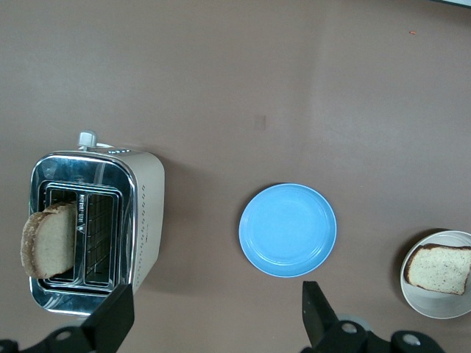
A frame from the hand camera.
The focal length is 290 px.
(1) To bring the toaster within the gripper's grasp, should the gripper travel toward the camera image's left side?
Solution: yes
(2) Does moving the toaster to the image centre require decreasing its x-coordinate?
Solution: no
